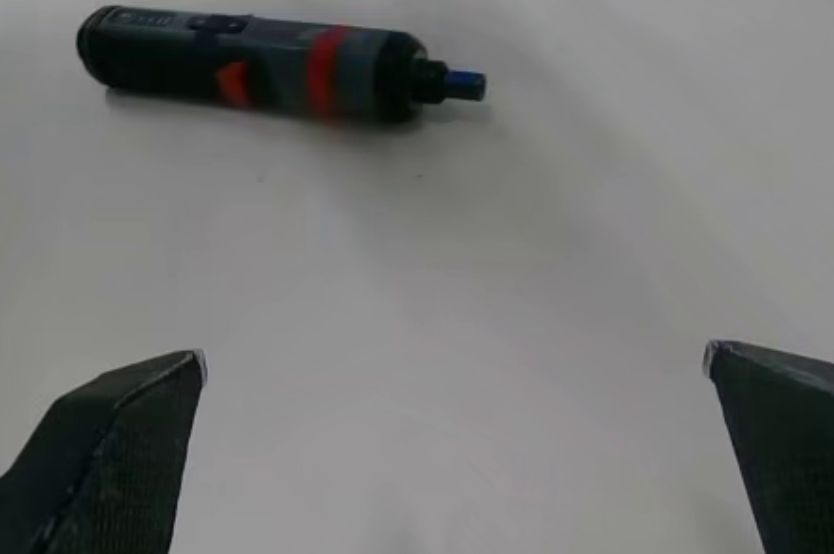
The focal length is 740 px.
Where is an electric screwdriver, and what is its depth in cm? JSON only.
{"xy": [234, 59], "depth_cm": 27.8}
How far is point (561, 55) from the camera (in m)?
0.282
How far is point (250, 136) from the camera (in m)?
0.291
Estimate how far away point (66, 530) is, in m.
0.060
